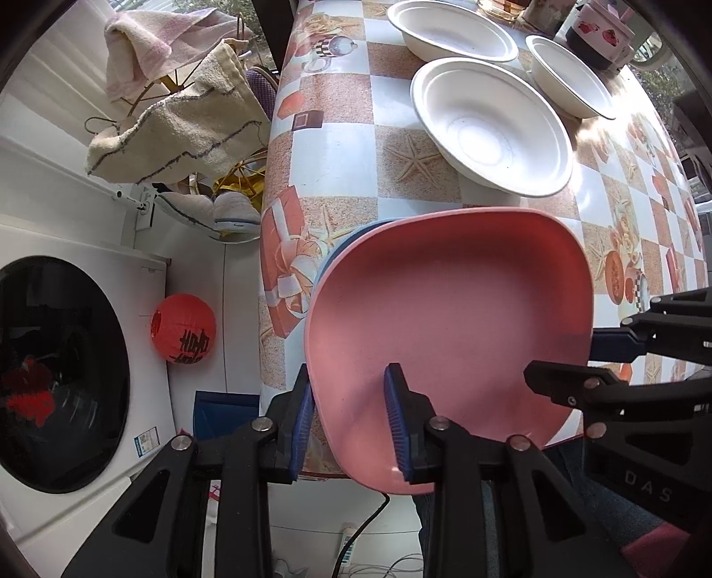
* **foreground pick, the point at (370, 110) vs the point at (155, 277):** The point at (370, 110)
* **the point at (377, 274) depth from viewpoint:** 5 in
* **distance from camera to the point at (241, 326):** 28 in
